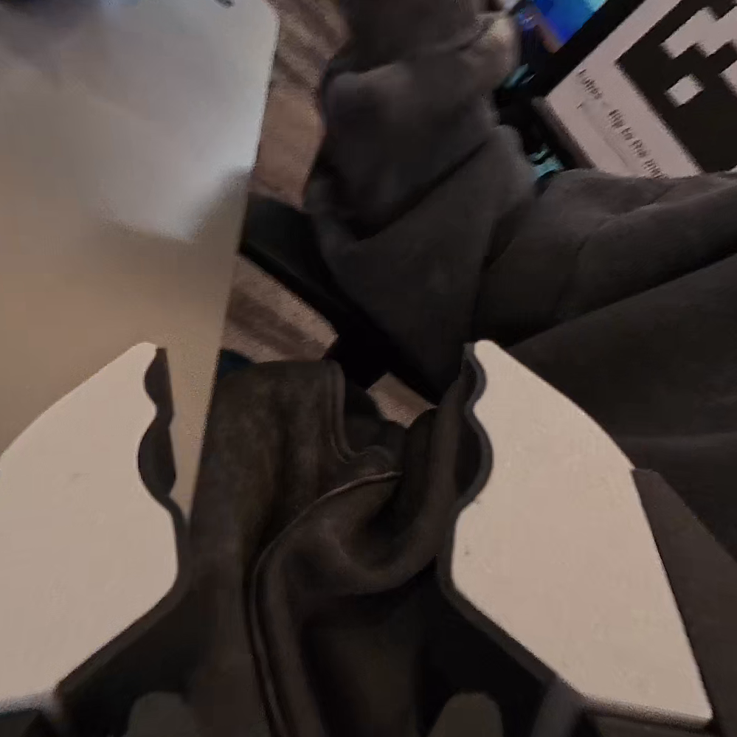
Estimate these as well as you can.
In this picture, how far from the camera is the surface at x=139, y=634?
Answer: It's 6.4 centimeters away.
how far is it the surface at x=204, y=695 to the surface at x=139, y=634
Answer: I'd say 20.5 centimeters.
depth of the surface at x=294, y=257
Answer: I'd estimate 41.5 centimeters.
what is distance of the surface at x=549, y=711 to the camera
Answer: Roughly 6.3 centimeters from the viewpoint.
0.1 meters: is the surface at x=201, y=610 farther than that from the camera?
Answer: Yes.
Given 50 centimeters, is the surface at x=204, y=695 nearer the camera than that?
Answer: Yes.
